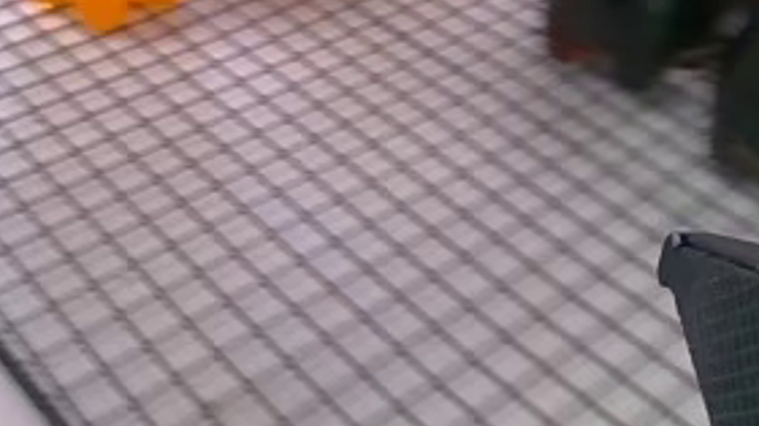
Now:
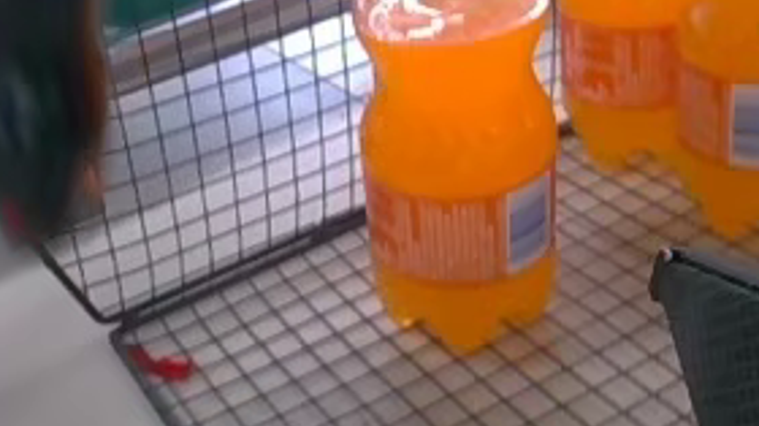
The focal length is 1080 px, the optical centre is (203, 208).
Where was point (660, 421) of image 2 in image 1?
[273, 92]
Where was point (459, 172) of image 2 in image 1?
out of view
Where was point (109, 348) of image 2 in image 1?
out of view
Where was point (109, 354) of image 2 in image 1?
out of view
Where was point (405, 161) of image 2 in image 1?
out of view
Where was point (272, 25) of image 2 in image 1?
out of view
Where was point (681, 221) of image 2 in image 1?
out of view
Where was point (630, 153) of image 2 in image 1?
out of view
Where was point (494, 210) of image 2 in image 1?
out of view
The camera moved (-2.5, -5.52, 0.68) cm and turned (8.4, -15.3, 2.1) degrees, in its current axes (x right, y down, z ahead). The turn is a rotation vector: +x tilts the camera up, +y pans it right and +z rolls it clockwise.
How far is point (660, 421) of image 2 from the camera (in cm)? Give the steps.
Match in image 1: (273, 92)
Lens distortion: small
Without the rotation = (273, 92) rotated by (-8.4, 15.3, -2.1) degrees = (573, 242)
Parallax in y = 242 - 421 = -179 px
Pixels from centre = 242 - 208 = 34 px
Depth = (focal length * move down - pixels from centre * move ahead) / parallax = (1080 * (-5.52) - 34 * 0.68) / (-179) = (-5961.6 - 23.12) / (-179) = -5984.72 / (-179) = 33.4 cm
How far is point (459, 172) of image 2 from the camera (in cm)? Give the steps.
Match in image 1: out of view, so can't triangulate
Estimated depth: about 32.5 cm
